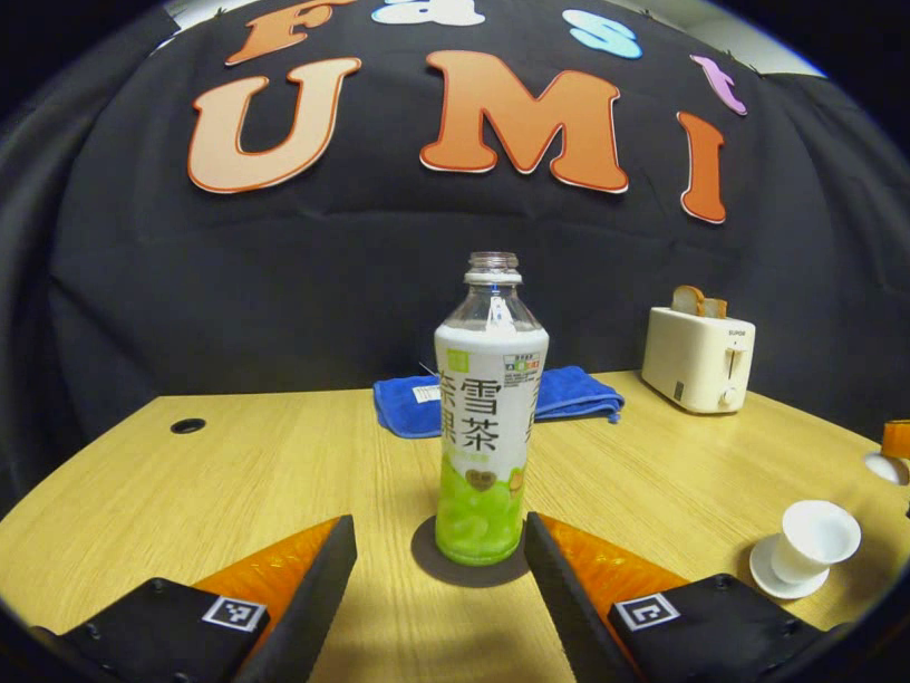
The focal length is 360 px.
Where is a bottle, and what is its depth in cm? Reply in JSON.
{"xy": [489, 339], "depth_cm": 17.0}
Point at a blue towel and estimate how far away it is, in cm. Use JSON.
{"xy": [573, 395], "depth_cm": 45.9}
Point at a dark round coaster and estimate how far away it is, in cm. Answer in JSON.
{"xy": [460, 574], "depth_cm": 20.8}
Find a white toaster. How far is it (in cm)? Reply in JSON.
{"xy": [697, 345], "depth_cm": 40.9}
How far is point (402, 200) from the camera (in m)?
0.467
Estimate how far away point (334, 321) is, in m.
0.525
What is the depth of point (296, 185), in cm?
43.4
